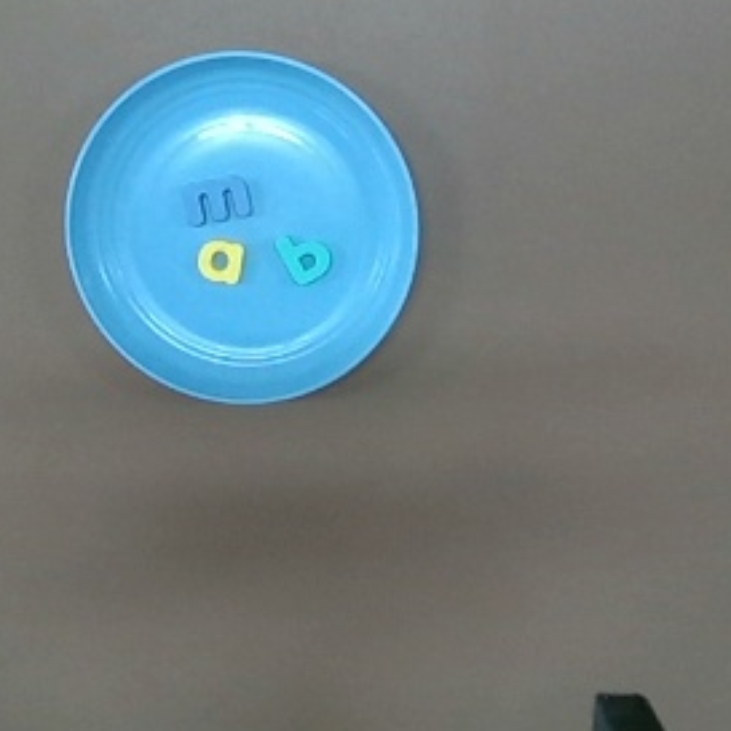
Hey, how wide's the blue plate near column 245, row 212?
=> 7.8 inches
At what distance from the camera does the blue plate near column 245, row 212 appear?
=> 23.4 inches
